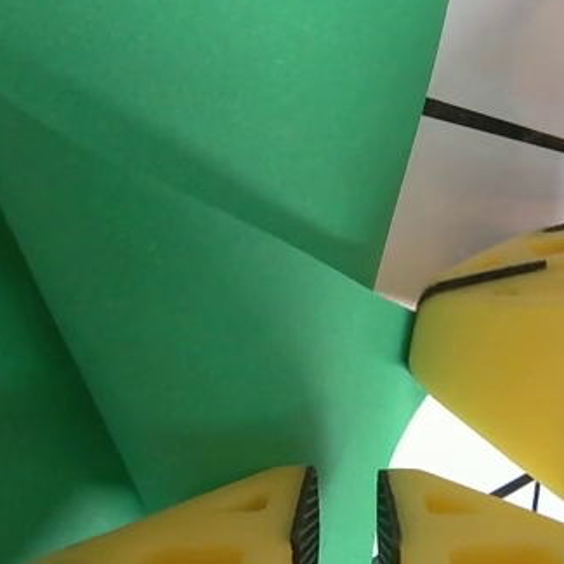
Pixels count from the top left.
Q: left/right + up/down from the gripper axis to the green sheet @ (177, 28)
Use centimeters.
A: It's 2.3 cm left and 5.8 cm up in the gripper's frame.
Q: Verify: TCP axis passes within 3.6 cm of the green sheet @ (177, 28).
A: Nope
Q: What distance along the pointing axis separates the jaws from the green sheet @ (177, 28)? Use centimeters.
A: Estimated 2.7 cm.
